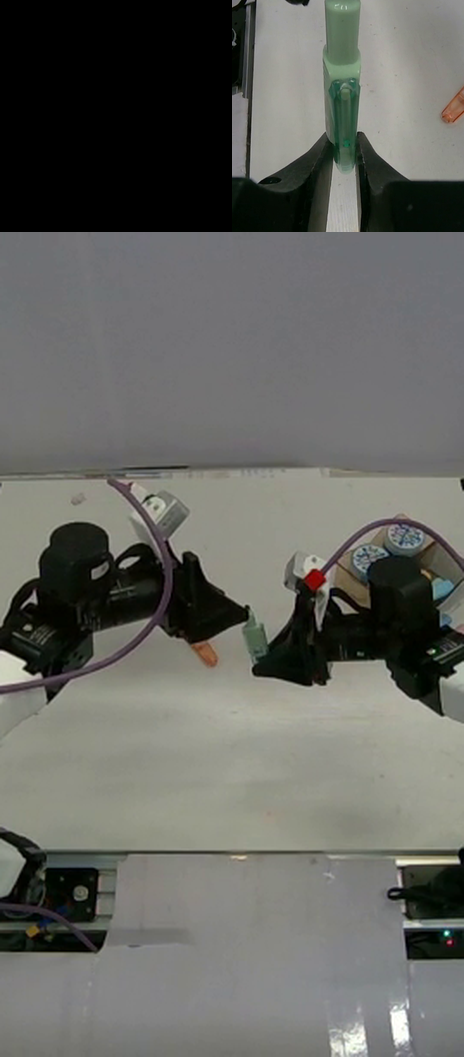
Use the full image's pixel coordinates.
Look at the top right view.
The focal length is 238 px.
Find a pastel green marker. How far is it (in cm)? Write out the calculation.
Location: (342, 78)
Edge pixels: (323, 68), (360, 68)
Size in pixels = 360 - 323 = 37 px
True size: about 1.4 cm
Depth = focal length * true size / size in pixels = 238 * 1.4 / 37 = 9.0 cm
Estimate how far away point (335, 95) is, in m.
0.094
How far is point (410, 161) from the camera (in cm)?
31.1
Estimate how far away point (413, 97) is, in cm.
34.5
